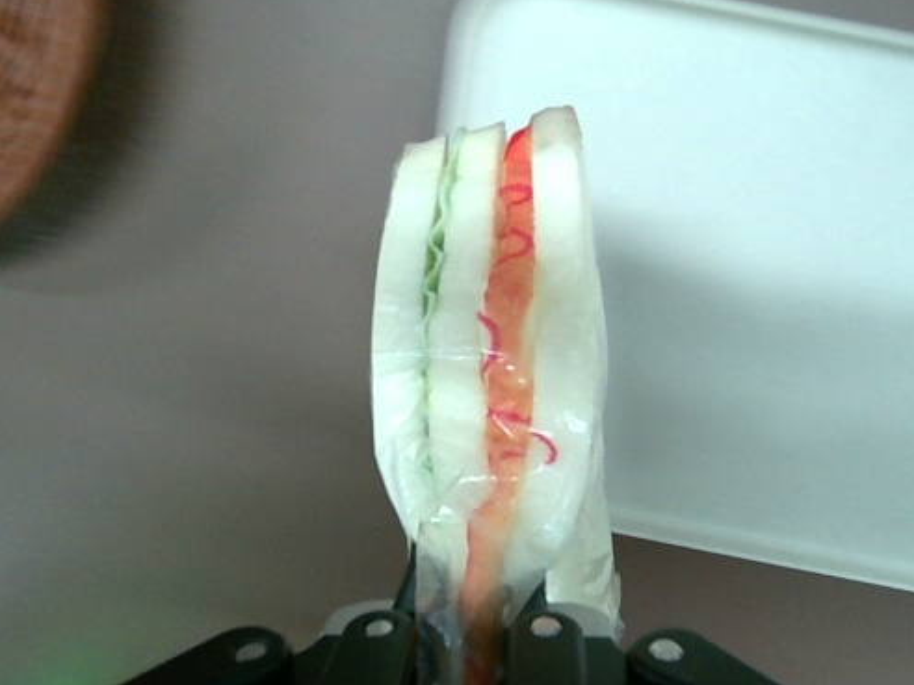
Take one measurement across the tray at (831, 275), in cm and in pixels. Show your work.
Actual size ≈ 27.1 cm
Opposite edges: (738, 556), (837, 21)
Size in the image = √((837 - 738)² + (556 - 21)²) = 544 px
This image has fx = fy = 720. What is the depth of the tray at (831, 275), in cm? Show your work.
Distance = focal length · actual size / size in the image = 720 · 27.1 / 544 = 35.9 cm
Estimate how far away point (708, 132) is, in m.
0.329
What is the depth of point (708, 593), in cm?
40.7
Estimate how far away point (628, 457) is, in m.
0.383
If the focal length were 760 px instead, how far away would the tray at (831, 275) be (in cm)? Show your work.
Distance = focal length · actual size / size in the image = 760 · 27.1 / 544 = 37.9 cm
